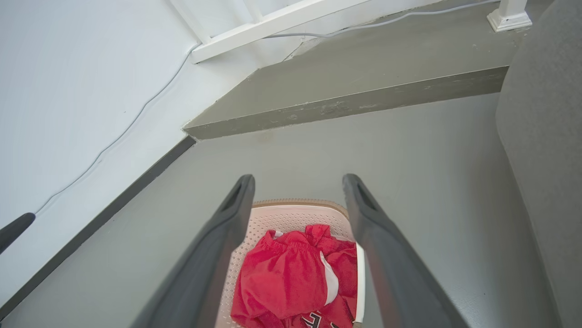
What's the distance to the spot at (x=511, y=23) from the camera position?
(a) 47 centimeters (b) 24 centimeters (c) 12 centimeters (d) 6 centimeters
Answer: a
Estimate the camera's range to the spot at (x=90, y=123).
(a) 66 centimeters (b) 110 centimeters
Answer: a
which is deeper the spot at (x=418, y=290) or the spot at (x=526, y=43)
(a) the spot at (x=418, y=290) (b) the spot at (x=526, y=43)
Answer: b
